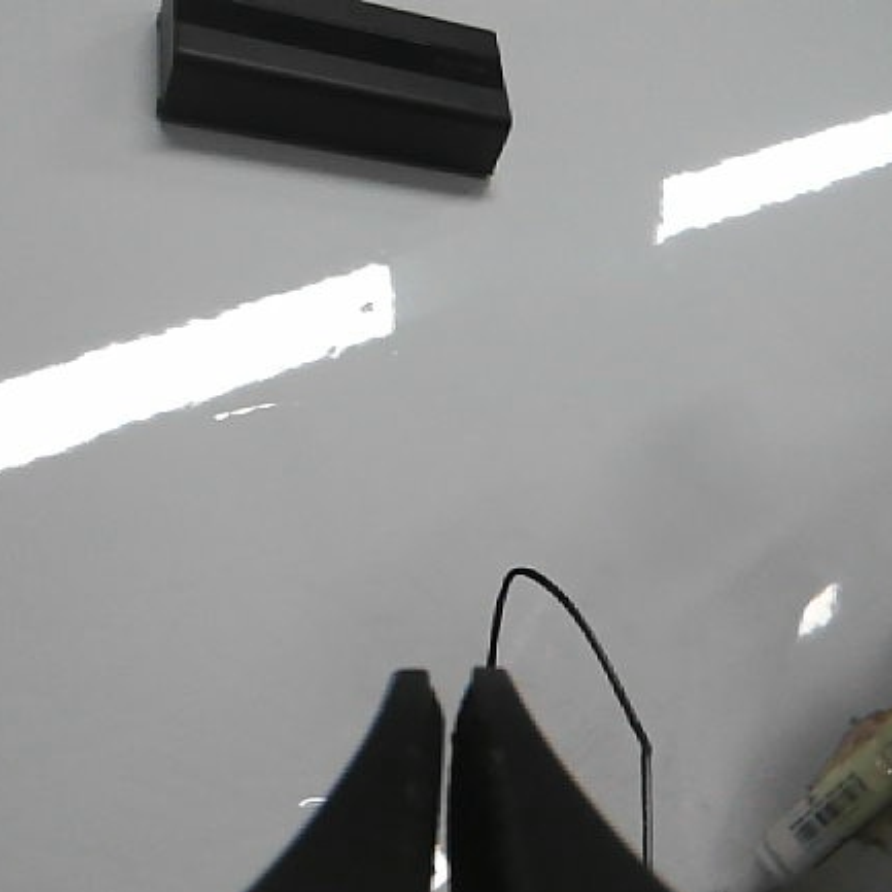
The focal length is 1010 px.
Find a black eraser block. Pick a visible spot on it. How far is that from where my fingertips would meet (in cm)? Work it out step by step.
Where the fingertips would meet: pixel (444, 742), depth ~ 11.6 cm
Black eraser block: pixel (353, 77), depth ~ 35.0 cm
Ahead = object depth - fingertip depth = 35.0 - 11.6 = 23.4 cm
Right of the fingertips ~ -3.2 cm
Down from the fingertips ~ -16.2 cm
Distance = sqrt(ahead**2 + right**2 + down**2) = sqrt(23.4**2 + (-3.2)**2 + (-16.2)**2) = 28.6 cm
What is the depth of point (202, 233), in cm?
33.4
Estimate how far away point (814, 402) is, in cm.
39.6
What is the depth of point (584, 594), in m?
0.32
